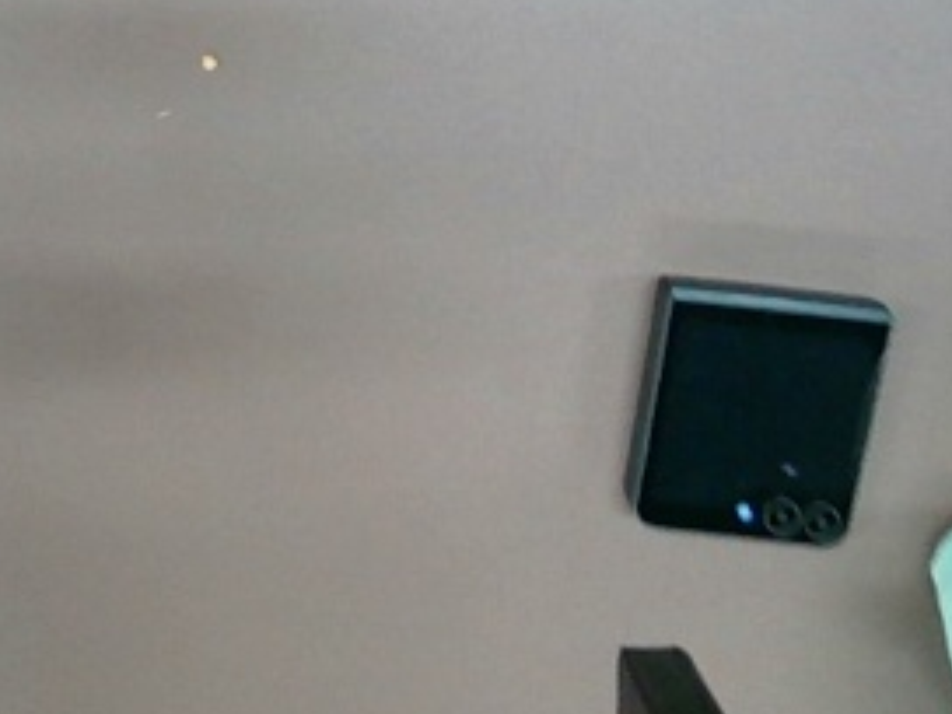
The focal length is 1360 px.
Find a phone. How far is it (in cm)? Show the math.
Pixel: (764, 414)
Edges: (738, 532), (775, 287)
Size in pixels = √((775 - 738)² + (532 - 287)²) = 248 px
Physical size ≈ 8.3 cm
Distance from the camera = focal length · physical size / size in pixels = 1360 · 8.3 / 248 = 45.5 cm
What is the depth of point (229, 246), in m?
0.442
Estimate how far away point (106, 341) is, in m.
0.450
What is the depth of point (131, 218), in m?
0.442
